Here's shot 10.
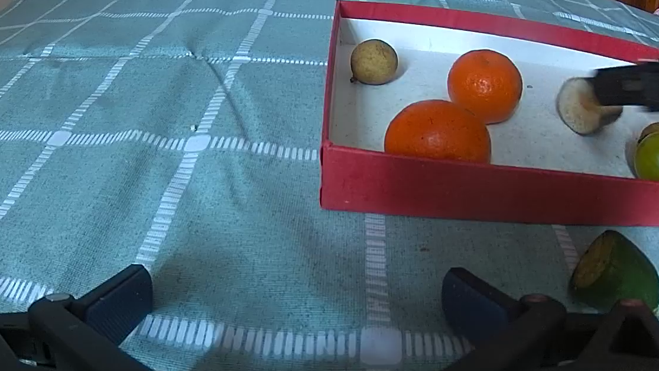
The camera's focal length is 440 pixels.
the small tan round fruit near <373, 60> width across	3 centimeters
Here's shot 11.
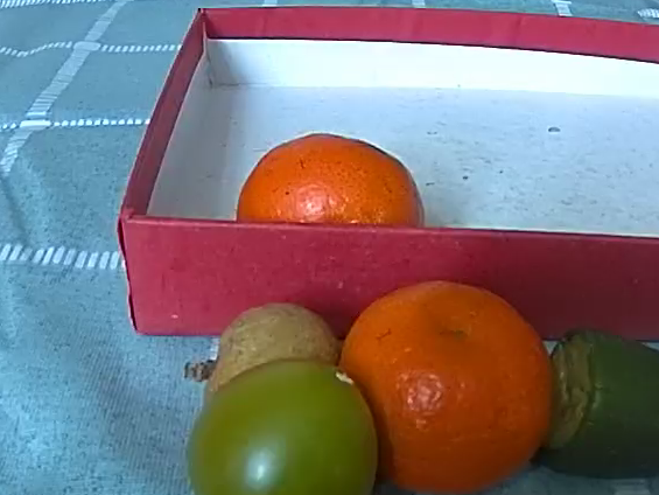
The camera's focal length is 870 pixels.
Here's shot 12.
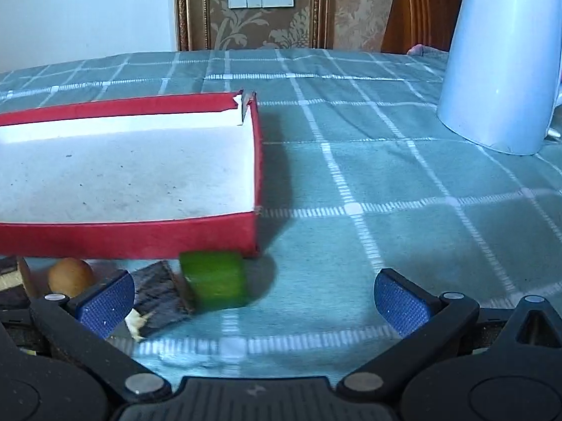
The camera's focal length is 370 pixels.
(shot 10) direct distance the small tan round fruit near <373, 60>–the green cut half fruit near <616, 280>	18 centimeters
